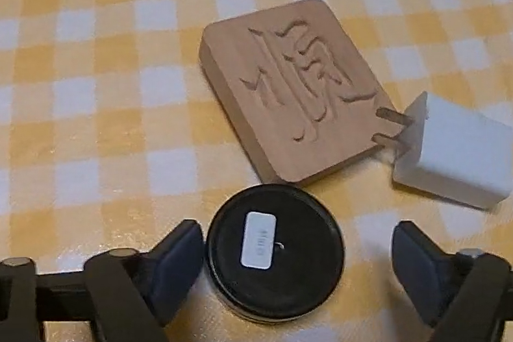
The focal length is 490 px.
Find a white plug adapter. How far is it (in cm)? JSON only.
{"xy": [453, 152], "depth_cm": 18.7}
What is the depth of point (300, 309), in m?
0.157
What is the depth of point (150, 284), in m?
0.101
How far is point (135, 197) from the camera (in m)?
0.180
